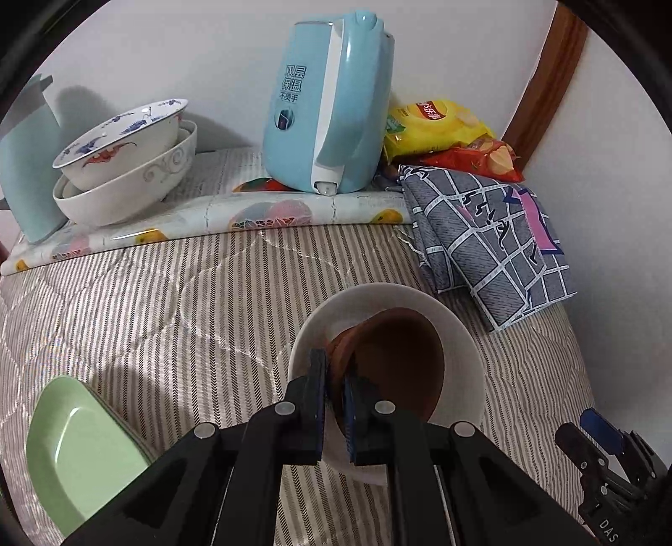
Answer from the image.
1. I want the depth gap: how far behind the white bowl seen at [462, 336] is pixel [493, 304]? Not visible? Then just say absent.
38 millimetres
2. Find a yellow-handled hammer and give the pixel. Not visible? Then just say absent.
absent
